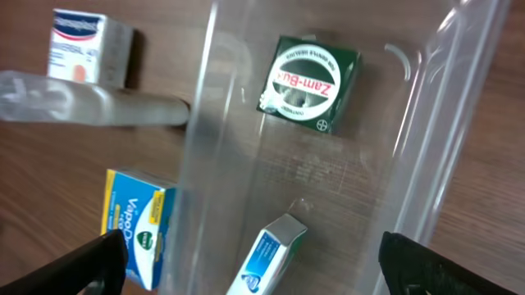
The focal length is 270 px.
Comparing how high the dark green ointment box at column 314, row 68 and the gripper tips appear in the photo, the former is higher.
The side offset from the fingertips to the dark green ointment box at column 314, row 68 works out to 1.5 in right.
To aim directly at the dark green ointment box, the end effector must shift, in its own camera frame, up.
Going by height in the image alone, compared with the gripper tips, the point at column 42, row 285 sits lower.
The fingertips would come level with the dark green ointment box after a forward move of 5.1 in.
